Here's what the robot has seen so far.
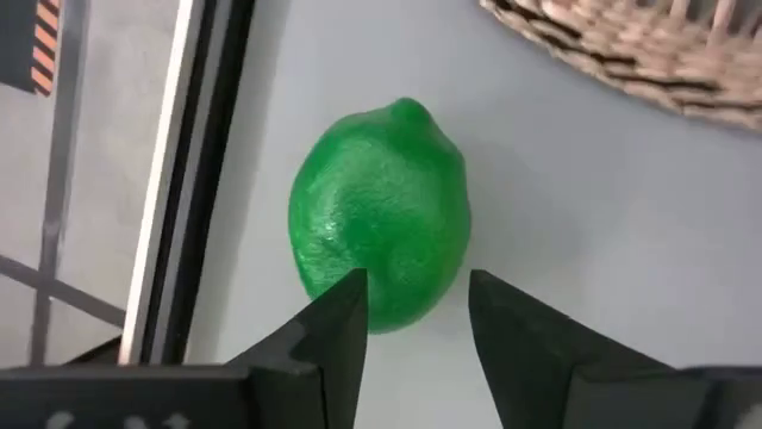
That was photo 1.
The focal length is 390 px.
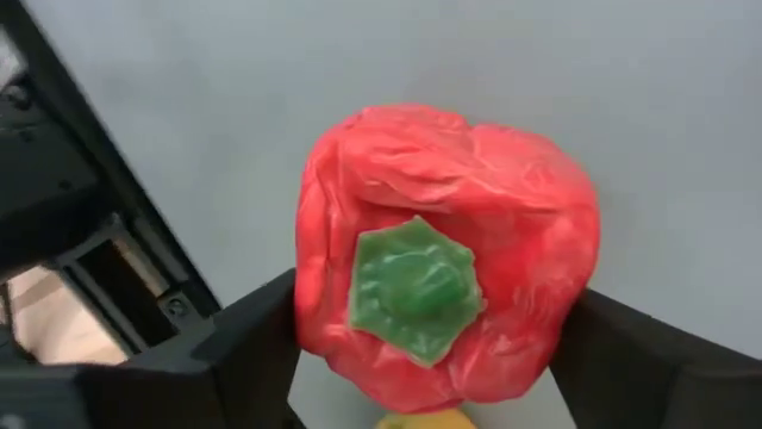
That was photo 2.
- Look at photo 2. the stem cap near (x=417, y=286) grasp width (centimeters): 2.8
